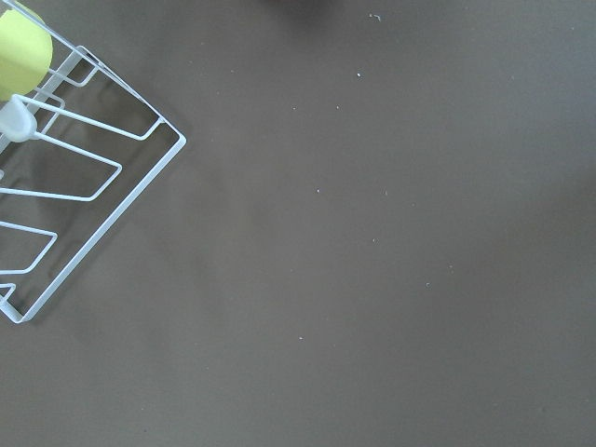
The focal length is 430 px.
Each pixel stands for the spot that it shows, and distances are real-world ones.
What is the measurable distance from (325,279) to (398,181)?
0.356ft

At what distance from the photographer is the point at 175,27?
1.312ft

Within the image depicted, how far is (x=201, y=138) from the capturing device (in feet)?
1.295

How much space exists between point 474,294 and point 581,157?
152 millimetres

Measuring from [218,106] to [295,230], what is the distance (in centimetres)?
13.3

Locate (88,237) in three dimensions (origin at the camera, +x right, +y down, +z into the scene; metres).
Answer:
(-0.193, 0.010, 0.397)

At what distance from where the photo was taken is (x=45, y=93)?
0.384 m

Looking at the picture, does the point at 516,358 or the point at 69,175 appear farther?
the point at 69,175

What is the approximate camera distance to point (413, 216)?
382mm

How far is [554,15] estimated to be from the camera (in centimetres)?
38.2

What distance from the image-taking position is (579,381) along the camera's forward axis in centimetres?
36.9

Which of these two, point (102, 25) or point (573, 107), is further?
point (102, 25)

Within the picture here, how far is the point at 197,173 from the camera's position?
1.292ft

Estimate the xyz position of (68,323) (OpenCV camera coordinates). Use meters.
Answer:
(-0.210, 0.089, 0.395)

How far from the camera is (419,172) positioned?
0.383 metres

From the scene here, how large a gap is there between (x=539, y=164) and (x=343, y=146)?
17.2 centimetres

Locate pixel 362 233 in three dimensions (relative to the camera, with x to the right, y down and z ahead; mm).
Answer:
(57, 6, 384)

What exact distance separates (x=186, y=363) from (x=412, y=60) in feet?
1.109

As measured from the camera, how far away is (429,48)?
387 millimetres

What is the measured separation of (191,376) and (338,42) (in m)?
0.328
